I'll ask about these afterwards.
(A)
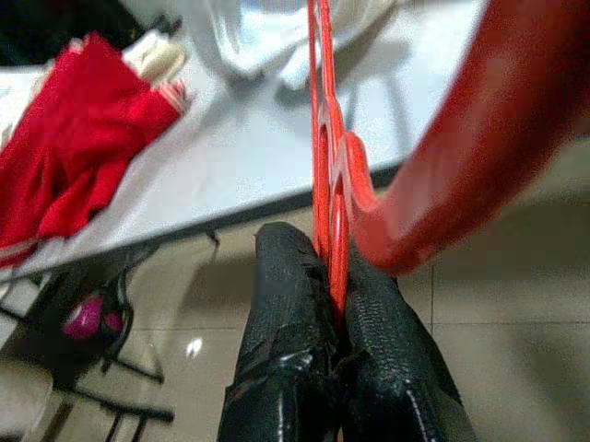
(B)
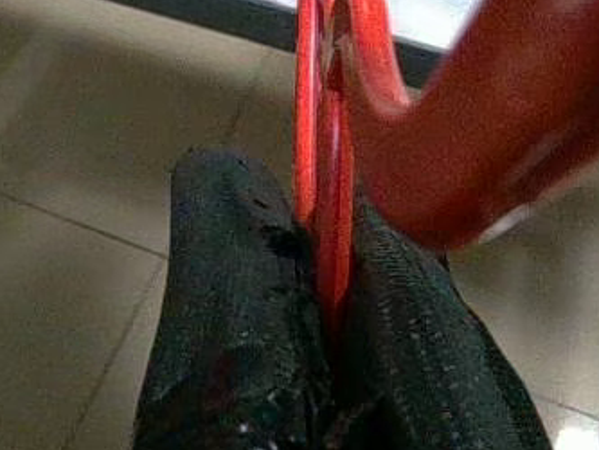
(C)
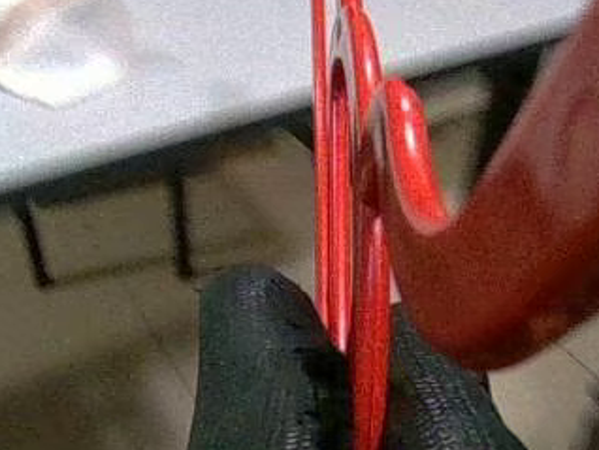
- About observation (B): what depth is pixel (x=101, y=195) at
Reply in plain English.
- I'd estimate 94.1 cm.
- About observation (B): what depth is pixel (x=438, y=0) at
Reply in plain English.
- Depth: 17.5 cm.
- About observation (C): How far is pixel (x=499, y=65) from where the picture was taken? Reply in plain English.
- About 38.8 cm.
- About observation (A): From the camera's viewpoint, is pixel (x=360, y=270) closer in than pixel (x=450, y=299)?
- yes
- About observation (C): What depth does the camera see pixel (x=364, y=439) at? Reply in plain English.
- I'd say 6.5 cm.
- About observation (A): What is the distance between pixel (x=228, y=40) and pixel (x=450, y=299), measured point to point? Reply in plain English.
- Straight line: 78.2 cm.
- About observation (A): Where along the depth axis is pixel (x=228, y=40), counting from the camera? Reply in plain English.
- Somewhere near 24.3 cm.
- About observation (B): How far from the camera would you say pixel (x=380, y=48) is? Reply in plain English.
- Its depth is about 6.7 cm.
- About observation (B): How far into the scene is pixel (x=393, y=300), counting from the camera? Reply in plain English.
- Around 6.6 cm.
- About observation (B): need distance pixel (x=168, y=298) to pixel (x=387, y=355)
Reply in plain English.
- The distance is about 2.0 cm.
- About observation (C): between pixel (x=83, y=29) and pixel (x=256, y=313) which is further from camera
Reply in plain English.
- The farther one is pixel (x=83, y=29).
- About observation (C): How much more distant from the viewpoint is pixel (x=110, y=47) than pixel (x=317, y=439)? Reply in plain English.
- Depth difference is 28.3 cm.
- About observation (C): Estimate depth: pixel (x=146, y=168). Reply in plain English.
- 30.2 cm or so.
